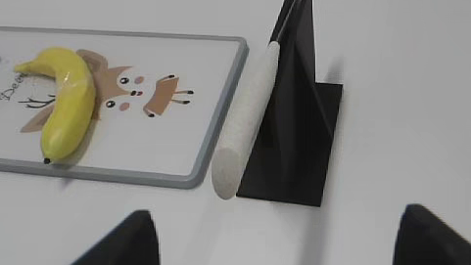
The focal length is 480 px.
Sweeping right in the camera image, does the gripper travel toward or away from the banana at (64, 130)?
Away from
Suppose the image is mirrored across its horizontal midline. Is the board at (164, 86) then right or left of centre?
Left
